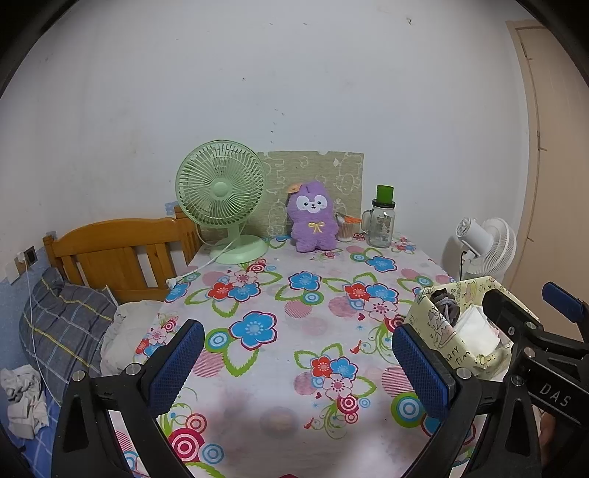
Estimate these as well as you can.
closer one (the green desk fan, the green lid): the green desk fan
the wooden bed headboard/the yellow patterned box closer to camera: the yellow patterned box
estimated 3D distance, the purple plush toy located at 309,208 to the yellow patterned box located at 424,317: 45cm
